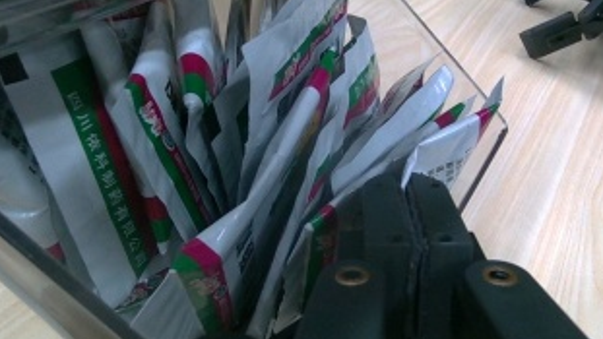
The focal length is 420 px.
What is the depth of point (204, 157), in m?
0.099
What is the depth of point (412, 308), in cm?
8.2
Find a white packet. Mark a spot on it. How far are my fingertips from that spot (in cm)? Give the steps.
Where the fingertips would meet: pixel (396, 210), depth ≈ 11.4 cm
White packet: pixel (47, 76), depth ≈ 8.8 cm
Forward = object depth − fingertip depth = 8.8 − 11.4 = -2.6 cm
Right of the fingertips ≈ -7.6 cm
Down from the fingertips ≈ -3.0 cm
Straight-line distance = √(forward² + right² + down²) = √((-2.6)² + (-7.6)² + (-3.0)²) = 8.6 cm
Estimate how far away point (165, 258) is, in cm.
11.9
